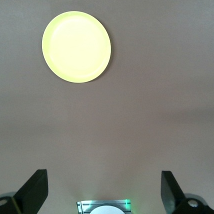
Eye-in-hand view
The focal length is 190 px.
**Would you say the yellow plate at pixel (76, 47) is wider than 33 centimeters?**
No.

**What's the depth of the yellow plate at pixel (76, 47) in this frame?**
Roughly 53.0 centimeters.

